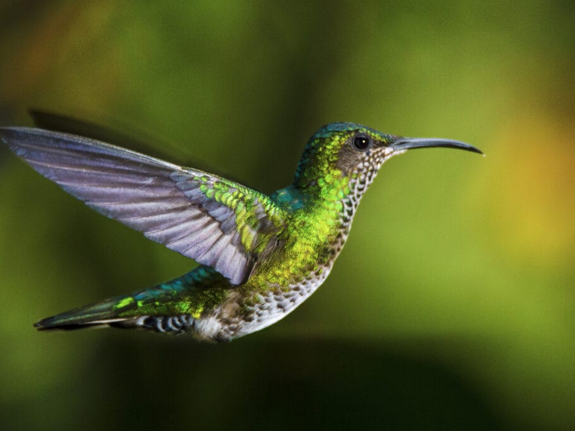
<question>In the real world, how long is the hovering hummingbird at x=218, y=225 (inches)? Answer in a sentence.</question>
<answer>I make the hovering hummingbird at x=218, y=225 about 3.9 inches.</answer>
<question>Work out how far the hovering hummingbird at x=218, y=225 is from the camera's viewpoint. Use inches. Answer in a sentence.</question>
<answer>The camera is 8.7 inches from the hovering hummingbird at x=218, y=225.</answer>
